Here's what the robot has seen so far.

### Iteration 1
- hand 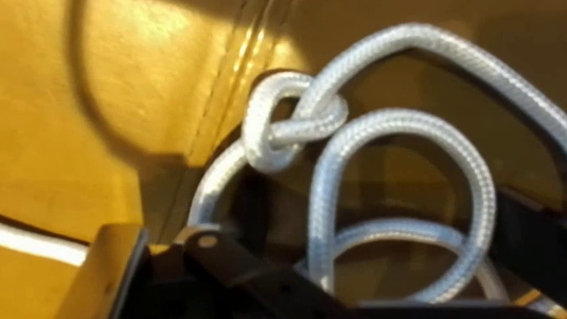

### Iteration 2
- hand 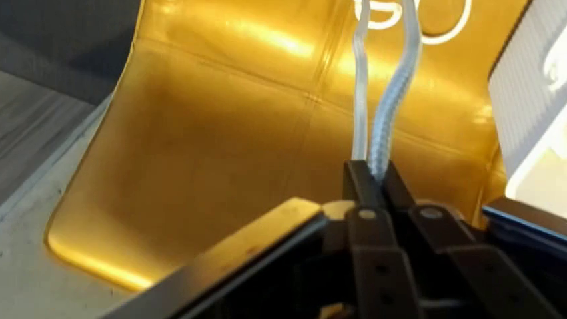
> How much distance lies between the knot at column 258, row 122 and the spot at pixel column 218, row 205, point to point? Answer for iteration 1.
Roughly 3.1 cm
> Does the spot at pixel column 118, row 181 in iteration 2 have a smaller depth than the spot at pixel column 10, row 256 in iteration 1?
No

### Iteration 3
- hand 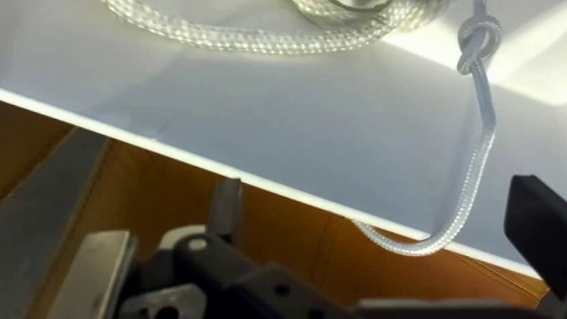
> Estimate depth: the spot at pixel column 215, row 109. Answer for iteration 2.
Roughly 52.3 cm
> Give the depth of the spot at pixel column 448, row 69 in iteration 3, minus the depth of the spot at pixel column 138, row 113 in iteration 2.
-15.6 cm
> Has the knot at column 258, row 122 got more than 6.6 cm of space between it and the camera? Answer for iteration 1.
Yes
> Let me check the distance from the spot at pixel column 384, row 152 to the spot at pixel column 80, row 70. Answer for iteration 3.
Roughly 15.8 cm
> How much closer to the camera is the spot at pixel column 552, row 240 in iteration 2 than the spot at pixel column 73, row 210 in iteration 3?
20.8 cm
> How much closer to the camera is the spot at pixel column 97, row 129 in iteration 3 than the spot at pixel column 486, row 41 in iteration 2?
26.0 cm
